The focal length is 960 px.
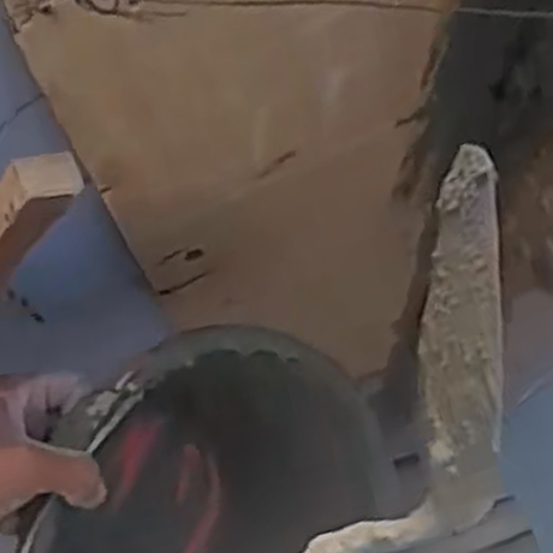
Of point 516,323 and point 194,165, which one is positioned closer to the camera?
point 194,165

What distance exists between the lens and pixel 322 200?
2.242 feet

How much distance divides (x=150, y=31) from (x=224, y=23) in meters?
0.038

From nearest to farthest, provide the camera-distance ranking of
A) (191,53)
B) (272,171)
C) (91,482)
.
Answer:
(191,53)
(91,482)
(272,171)

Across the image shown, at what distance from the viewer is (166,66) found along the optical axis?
460 mm

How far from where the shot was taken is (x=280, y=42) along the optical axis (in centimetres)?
48.7

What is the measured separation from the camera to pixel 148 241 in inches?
25.08

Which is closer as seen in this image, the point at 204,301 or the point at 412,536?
the point at 412,536

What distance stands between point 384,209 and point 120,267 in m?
0.202

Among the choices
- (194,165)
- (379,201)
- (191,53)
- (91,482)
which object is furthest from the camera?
(379,201)

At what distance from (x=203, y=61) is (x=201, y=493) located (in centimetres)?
36.6

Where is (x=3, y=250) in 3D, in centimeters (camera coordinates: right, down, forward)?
(-11.9, -1.1, 42.2)

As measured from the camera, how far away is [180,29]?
1.432 ft

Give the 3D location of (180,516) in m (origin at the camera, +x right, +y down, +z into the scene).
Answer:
(-0.071, 0.179, 0.719)

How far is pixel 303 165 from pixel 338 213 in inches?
3.45

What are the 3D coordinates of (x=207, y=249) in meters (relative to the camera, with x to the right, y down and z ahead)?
(-0.049, -0.019, 0.690)

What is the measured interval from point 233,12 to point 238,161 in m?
0.151

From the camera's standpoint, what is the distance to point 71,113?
1.555 feet

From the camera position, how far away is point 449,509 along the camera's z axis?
34.3cm

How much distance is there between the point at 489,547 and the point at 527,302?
765 millimetres

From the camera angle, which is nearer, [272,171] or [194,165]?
[194,165]

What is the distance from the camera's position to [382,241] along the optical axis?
0.754 m

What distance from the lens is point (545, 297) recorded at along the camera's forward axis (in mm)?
790
